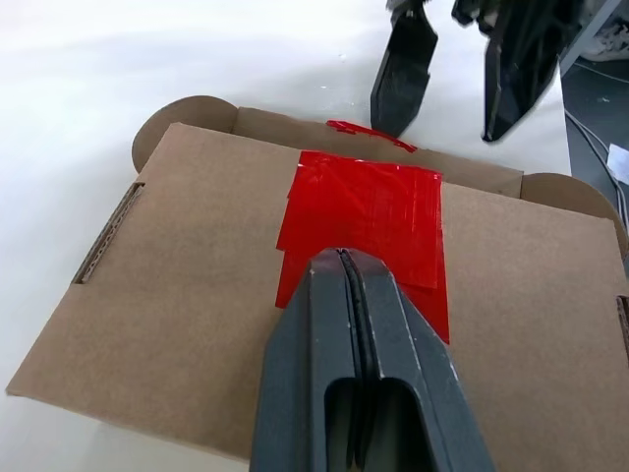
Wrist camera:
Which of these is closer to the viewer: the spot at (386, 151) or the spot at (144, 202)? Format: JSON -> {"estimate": "spot at (144, 202)"}
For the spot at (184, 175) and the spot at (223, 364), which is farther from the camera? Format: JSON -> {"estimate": "spot at (184, 175)"}
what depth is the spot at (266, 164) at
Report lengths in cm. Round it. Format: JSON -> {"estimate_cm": 13}
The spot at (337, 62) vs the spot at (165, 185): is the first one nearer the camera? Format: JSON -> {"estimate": false}
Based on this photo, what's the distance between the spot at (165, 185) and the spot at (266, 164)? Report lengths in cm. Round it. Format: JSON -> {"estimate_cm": 3}
